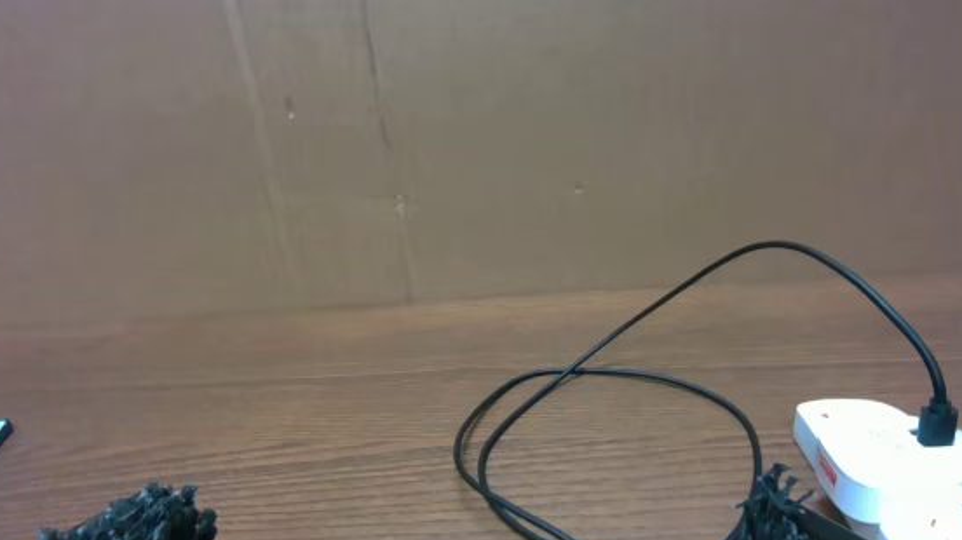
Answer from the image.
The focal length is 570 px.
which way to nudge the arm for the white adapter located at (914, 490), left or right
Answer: right
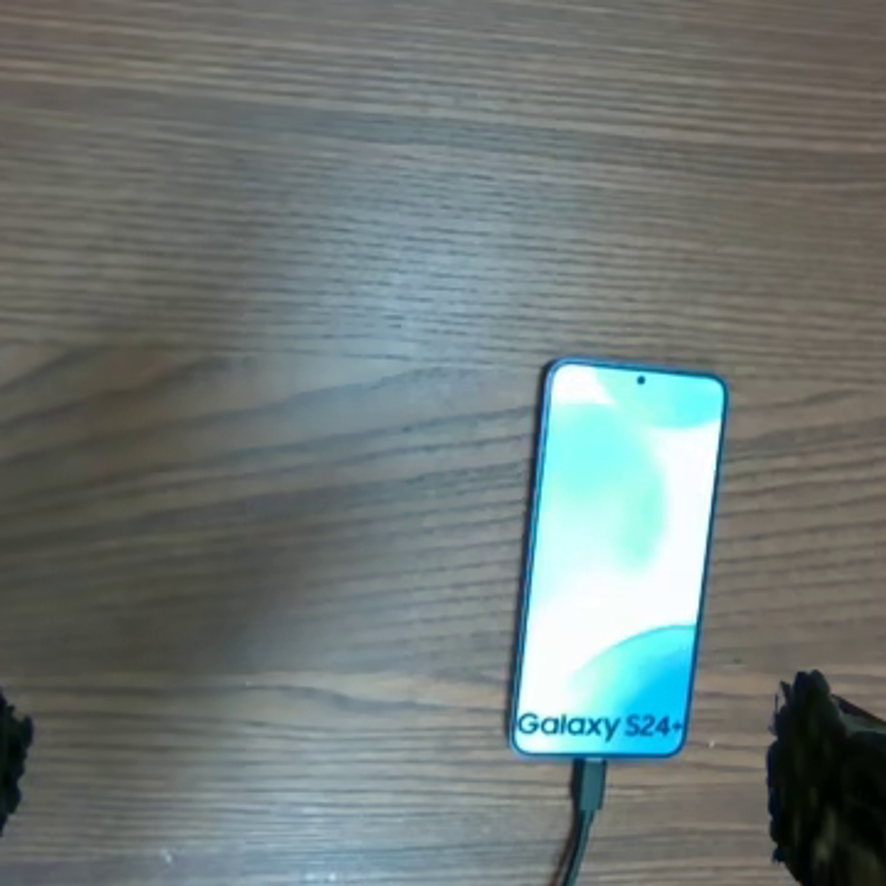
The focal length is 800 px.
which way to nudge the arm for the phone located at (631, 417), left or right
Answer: right
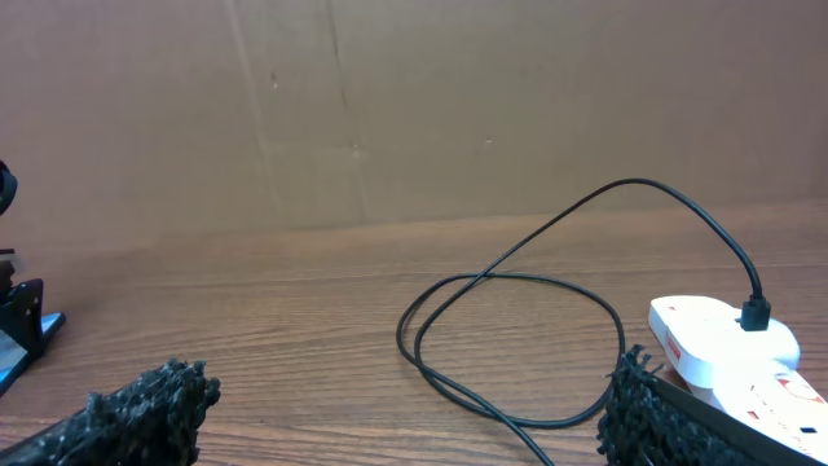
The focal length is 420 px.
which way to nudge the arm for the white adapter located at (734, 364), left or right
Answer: right
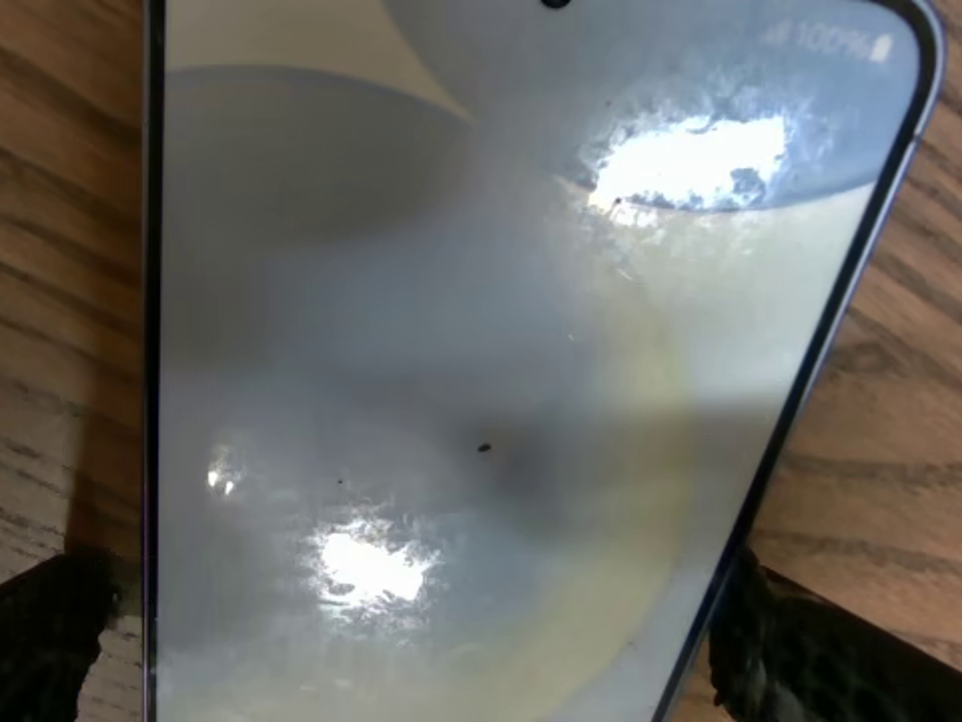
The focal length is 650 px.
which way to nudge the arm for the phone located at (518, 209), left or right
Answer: right
